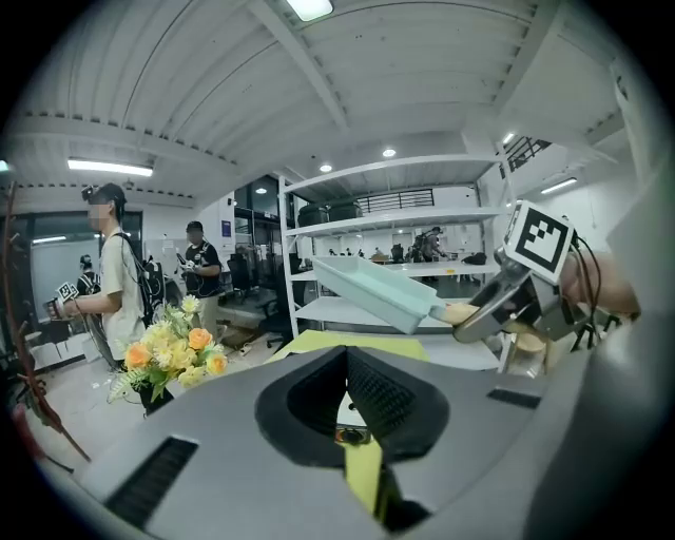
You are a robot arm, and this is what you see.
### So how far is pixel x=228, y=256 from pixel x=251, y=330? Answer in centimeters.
about 256.8 centimeters

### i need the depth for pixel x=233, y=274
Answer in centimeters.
about 330.4 centimeters

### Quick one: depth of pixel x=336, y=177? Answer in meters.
about 1.188 meters

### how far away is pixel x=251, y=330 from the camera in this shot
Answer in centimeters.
about 220.8 centimeters

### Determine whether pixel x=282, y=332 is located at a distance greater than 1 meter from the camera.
yes

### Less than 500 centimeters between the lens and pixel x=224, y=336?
yes

